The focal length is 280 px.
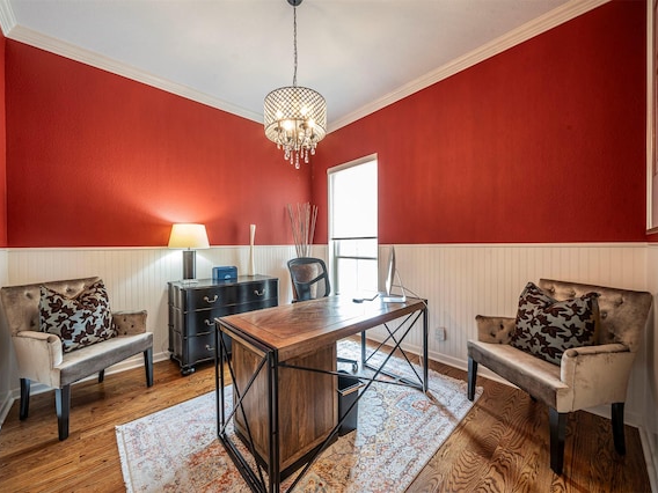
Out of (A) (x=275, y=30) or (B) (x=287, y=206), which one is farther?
(B) (x=287, y=206)

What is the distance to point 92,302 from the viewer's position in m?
2.11

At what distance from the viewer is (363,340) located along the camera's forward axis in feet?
9.20

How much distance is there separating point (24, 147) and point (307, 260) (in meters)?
2.69

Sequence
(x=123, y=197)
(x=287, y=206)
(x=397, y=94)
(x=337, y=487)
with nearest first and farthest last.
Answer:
(x=337, y=487) < (x=123, y=197) < (x=397, y=94) < (x=287, y=206)

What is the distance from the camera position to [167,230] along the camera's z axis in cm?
298

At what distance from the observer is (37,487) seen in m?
1.34

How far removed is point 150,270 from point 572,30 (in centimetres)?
418

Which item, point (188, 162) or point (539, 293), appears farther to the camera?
point (188, 162)

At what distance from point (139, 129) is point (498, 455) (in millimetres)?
3938

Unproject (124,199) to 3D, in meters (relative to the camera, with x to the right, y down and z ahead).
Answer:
(-2.05, -0.47, 2.70)

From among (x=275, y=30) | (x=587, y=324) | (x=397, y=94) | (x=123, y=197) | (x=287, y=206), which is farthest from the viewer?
(x=287, y=206)

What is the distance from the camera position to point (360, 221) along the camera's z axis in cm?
383

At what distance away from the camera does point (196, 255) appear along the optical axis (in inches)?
124

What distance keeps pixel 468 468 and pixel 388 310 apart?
3.01ft

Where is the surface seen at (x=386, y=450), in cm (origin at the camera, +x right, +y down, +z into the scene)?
(33, 119, 166)

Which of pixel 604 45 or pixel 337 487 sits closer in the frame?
pixel 337 487

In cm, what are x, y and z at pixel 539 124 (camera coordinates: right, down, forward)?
(168, -98, 234)

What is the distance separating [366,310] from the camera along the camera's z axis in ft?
6.39

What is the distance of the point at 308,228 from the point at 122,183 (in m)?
2.36

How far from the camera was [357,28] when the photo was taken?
89.6 inches

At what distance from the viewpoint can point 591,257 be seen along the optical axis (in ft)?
6.97

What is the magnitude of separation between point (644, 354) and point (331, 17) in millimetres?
3195
